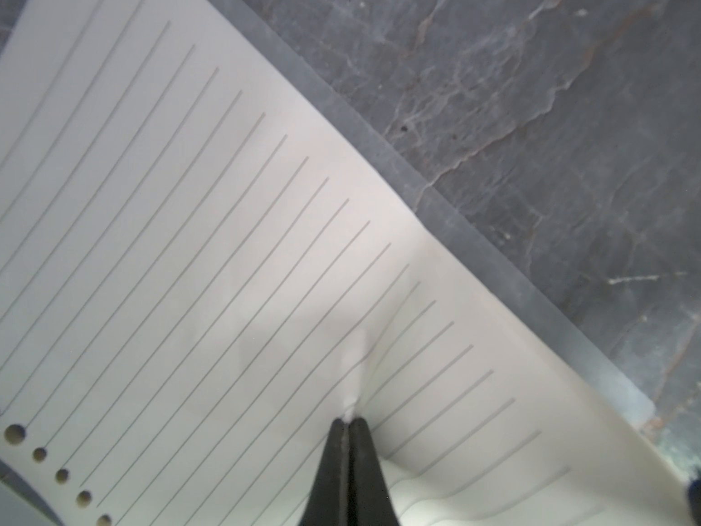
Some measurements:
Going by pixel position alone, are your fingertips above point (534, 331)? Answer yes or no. no
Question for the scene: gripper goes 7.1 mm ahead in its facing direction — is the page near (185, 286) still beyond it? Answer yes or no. yes
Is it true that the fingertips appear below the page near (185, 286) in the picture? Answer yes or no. yes
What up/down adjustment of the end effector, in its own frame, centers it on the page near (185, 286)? 38 mm up
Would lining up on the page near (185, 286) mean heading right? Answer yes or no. no
